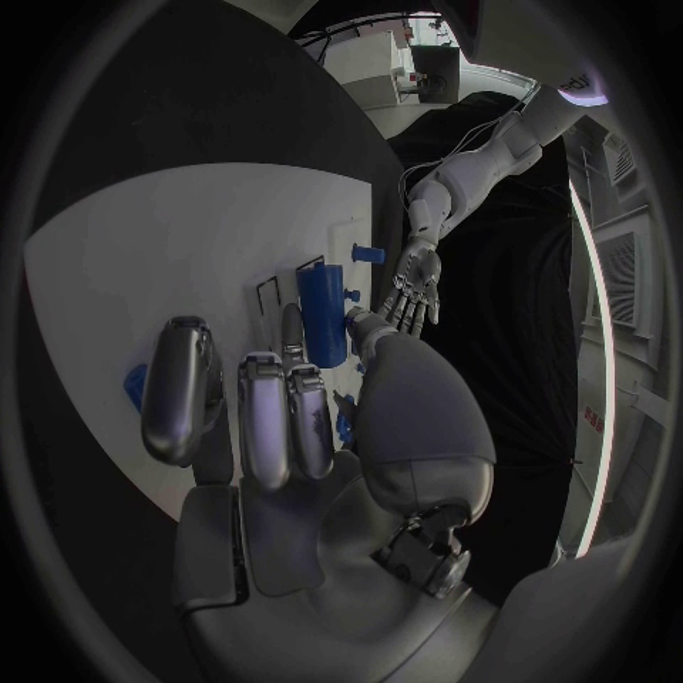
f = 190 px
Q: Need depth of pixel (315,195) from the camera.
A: about 16.6 cm
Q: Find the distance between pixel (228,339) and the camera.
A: about 11.3 cm
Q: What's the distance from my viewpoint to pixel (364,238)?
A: about 29.1 cm
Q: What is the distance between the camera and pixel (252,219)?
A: about 11.2 cm
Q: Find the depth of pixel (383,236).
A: about 40.0 cm
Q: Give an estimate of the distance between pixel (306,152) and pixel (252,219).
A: about 8.4 cm
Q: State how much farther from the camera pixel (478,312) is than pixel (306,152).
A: about 41.6 cm
